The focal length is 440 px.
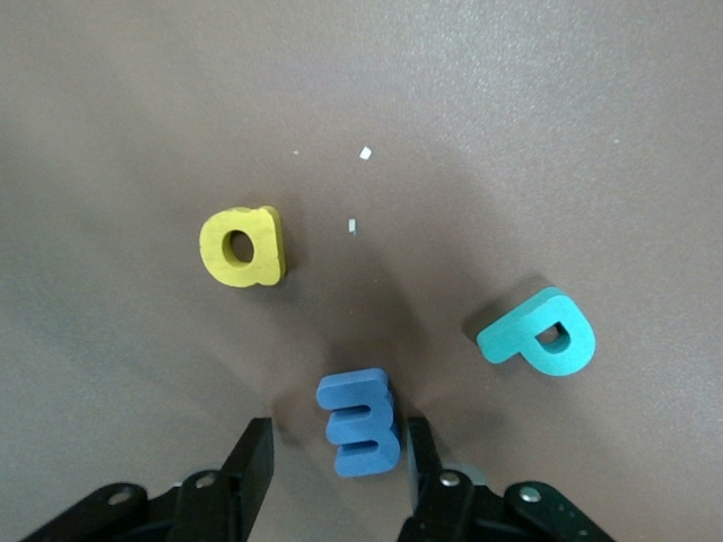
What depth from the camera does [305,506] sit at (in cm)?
16.7

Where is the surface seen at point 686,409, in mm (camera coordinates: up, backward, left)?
(-44, -142, -105)

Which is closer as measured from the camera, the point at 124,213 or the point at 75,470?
the point at 124,213

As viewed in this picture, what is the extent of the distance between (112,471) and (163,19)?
16.3 centimetres

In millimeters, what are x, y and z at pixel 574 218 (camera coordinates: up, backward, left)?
(17, -129, -62)

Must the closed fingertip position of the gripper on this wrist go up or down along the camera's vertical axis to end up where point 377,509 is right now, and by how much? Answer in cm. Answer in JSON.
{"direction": "down", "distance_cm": 2.6}

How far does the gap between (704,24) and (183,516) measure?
17.5cm

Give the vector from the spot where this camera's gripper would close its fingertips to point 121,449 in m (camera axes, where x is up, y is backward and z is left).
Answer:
(-0.005, -0.003, 0.084)

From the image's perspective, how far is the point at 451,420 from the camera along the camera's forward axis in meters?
0.15

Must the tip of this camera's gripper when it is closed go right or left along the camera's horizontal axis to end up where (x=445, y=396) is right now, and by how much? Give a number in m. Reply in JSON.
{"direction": "right", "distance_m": 0.038}

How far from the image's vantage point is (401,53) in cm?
12.1

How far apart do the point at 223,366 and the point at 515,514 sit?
10.2 cm

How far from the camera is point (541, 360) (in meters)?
0.13

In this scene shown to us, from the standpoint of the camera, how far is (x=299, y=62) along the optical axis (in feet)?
0.41

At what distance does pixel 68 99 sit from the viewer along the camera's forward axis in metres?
0.13

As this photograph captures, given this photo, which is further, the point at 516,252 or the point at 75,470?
the point at 75,470

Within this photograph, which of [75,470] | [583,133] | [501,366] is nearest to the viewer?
[583,133]

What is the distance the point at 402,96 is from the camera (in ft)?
0.41

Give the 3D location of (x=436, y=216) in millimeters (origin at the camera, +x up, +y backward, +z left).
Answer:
(18, -133, -22)

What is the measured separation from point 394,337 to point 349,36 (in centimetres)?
9.1

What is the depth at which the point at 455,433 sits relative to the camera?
15.2cm

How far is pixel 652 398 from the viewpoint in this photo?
142mm

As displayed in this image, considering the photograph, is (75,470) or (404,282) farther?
(75,470)

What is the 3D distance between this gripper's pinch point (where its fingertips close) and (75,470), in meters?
0.11

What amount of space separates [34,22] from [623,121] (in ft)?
0.56

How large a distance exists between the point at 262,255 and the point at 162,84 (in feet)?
0.19

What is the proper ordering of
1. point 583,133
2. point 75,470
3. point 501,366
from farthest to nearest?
point 75,470, point 501,366, point 583,133
